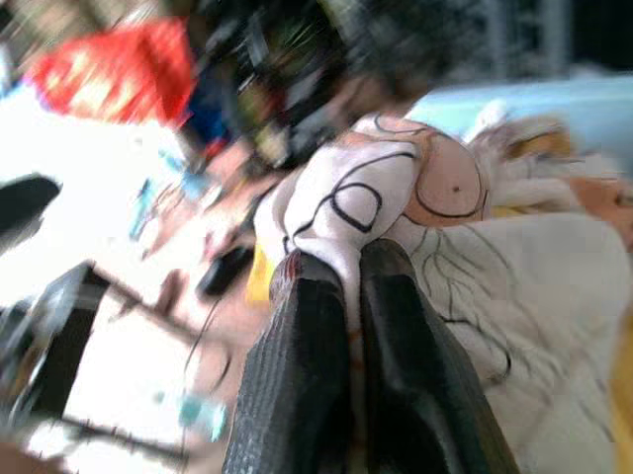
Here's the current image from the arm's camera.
**If I'm looking through this camera, how far away is the point at x=523, y=140?**
About 198mm from the camera.

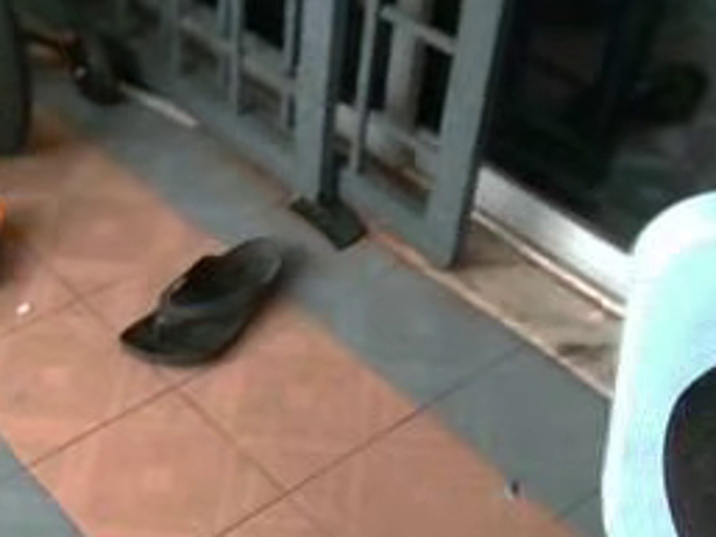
**If I'm looking through this camera, how far away is the point at x=413, y=218?**
About 1314mm from the camera.

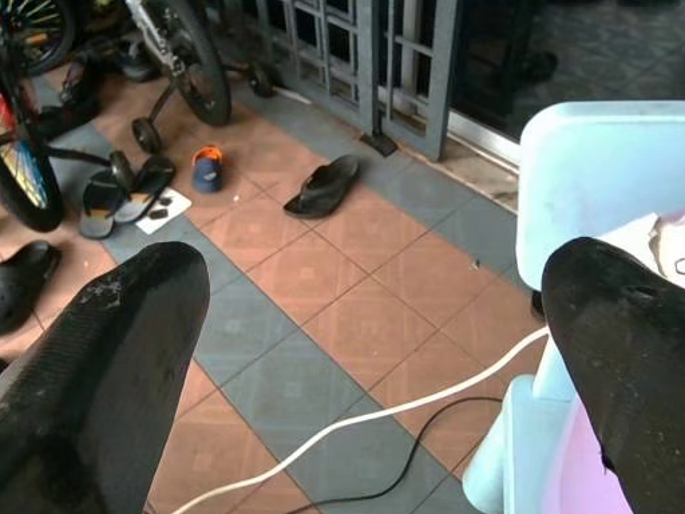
**If I'm looking through this camera, how far away is the point at x=22, y=84?**
About 1208mm from the camera.

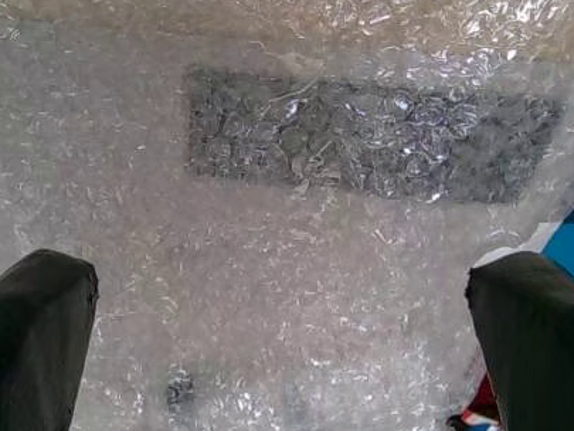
**If I'm looking through this camera, how far away is the point at x=367, y=271?**
About 231mm from the camera.

